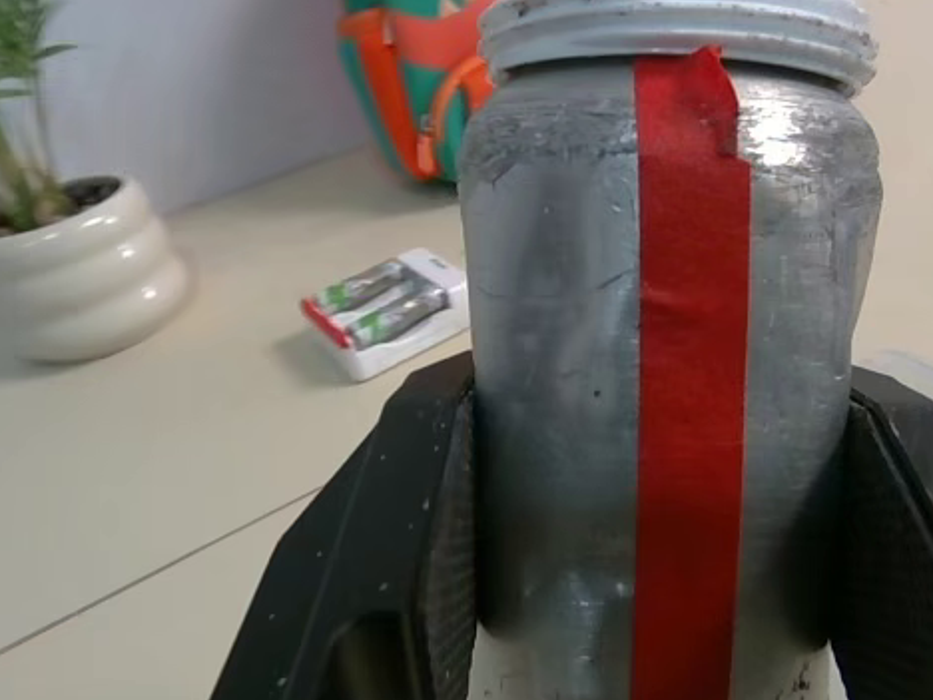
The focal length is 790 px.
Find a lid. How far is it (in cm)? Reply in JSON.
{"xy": [768, 18], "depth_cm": 7.0}
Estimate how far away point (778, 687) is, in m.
0.08
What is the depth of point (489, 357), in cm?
7.9
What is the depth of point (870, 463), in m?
0.07
